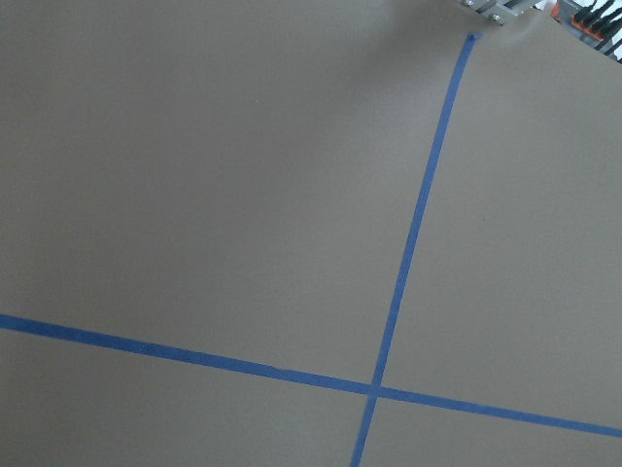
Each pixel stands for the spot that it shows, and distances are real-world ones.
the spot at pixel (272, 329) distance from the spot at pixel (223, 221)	10.2 centimetres
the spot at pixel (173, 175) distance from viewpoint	35.7 centimetres
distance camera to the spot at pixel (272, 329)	38.9 centimetres
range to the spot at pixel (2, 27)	31.6 centimetres
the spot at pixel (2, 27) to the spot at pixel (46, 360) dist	24.1 centimetres
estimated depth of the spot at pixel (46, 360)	33.6 centimetres
